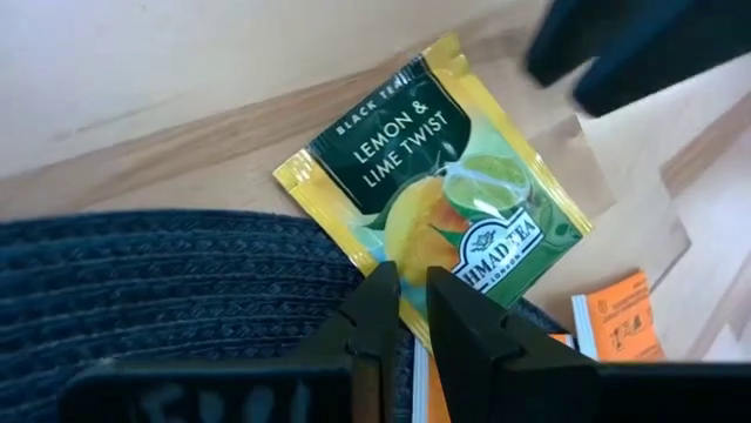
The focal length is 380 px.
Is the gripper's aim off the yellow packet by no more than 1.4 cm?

No

